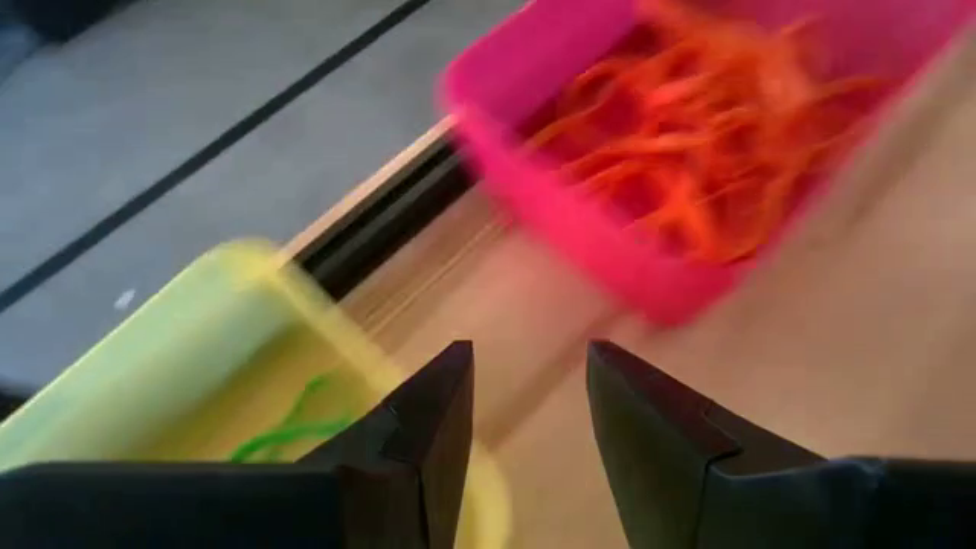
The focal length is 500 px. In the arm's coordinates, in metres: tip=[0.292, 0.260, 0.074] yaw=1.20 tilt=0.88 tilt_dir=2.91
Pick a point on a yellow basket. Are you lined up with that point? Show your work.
Yellow basket: pixel (183, 359)
Where the gripper would land if it went straight down: (558, 441)
Offset right in the picture ≈ -0.125 m
Offset up in the picture ≈ 0.022 m
Picture right, in the arm's axes = (cos(yaw), sin(yaw)) = (cos(1.20), sin(1.20)) = (0.362, 0.932)
Picture up, in the arm's axes = (-sin(yaw), cos(yaw)) = (-0.932, 0.362)
Move = offset right · picture right + offset up · picture up = -0.125 · (0.362, 0.932) + 0.022 · (-0.932, 0.362) = (-0.066, -0.109) m
New position = tip + move = (0.292, 0.260) + (-0.066, -0.109) = (0.226, 0.151) m
Length of the move = √((-0.066)² + (-0.109)²) = 0.127 m
Lined up (within 0.02 m)? 0.127 ≥ 0.02, so no
